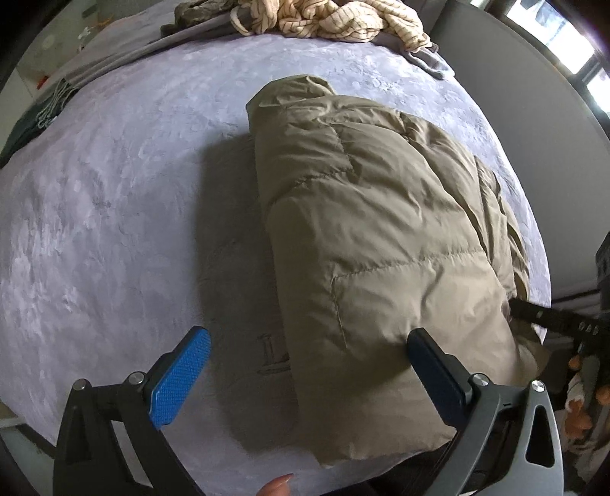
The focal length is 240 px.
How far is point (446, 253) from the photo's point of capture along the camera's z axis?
0.431 feet

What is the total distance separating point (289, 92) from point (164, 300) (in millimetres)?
250

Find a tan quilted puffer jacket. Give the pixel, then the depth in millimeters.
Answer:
(381,237), 131 millimeters

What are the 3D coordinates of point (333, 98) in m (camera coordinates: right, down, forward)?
(0.026, -0.158, 0.189)

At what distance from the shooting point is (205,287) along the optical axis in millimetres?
214

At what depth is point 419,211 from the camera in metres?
0.14

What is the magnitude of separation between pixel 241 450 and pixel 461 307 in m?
0.23

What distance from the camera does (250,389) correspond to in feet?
0.62

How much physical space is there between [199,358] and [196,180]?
0.709ft

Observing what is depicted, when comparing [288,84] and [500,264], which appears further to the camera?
[288,84]

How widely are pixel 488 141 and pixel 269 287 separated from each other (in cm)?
53.0

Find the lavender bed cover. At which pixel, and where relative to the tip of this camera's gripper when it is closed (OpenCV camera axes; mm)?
(114, 213), offset (-241, -94, 88)

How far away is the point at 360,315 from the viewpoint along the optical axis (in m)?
0.12

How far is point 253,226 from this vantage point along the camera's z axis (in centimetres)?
23.7

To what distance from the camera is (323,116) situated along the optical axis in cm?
17.5

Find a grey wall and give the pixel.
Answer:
(534,95)

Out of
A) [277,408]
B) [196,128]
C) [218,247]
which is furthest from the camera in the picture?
[196,128]

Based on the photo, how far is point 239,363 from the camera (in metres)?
0.20

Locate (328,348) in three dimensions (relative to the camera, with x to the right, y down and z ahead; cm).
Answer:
(1.2, 4.8, 12.1)

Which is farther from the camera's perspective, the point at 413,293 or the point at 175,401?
the point at 413,293
